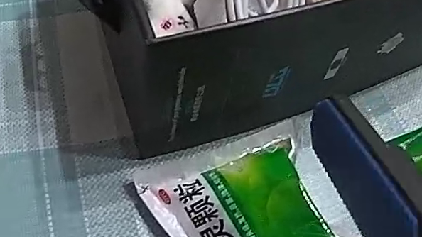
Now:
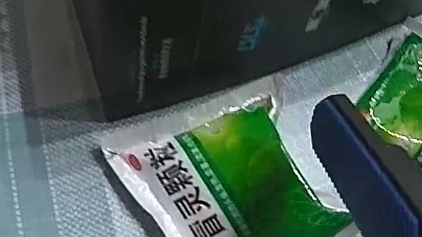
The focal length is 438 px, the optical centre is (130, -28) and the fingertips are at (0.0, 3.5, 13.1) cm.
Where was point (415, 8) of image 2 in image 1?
out of view
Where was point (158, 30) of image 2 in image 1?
[193, 78]
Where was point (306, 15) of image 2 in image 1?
[326, 65]
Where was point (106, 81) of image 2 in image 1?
[140, 123]
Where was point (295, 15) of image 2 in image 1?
[316, 65]
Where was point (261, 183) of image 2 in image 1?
[280, 217]
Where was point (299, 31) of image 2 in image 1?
[318, 79]
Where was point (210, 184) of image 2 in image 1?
[233, 217]
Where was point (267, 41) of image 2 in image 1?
[289, 88]
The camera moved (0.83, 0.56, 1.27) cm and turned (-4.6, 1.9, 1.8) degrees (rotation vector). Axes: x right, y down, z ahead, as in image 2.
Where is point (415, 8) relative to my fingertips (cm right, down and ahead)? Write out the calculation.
In image 1: out of view, so can't triangulate
Depth ≈ 18.1 cm
Right of the camera ≈ 14.0 cm
Down from the camera ≈ 1.8 cm
Offset = (right, down, depth) − fingertips = (14.0, 1.8, 18.1) − (0.0, 3.5, 13.1) = (14.0, -1.7, 5.0) cm
Would closing now pinch that exact spot? no
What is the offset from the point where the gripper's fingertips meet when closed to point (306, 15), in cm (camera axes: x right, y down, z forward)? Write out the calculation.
In image 1: (326, 65)
Lens distortion: too large to triangulate
Depth ≈ 14.4 cm
Right of the camera ≈ 6.2 cm
Down from the camera ≈ 1.5 cm
Offset = (right, down, depth) − fingertips = (6.2, 1.5, 14.4) − (0.0, 3.5, 13.1) = (6.2, -2.0, 1.3) cm
Would closing now pinch that exact spot? no
